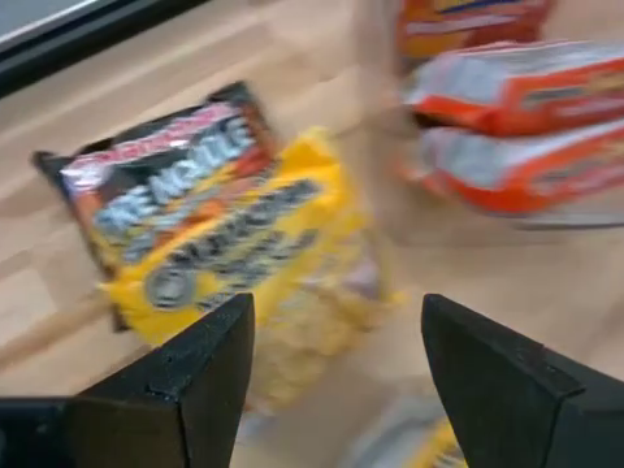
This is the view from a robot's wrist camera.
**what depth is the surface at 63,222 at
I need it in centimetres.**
25.1 centimetres

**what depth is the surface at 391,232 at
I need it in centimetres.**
27.9 centimetres

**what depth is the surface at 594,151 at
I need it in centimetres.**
20.7 centimetres

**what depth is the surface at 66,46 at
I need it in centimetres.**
26.3 centimetres

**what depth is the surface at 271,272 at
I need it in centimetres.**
20.6 centimetres

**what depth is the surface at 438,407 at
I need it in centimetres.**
25.5 centimetres

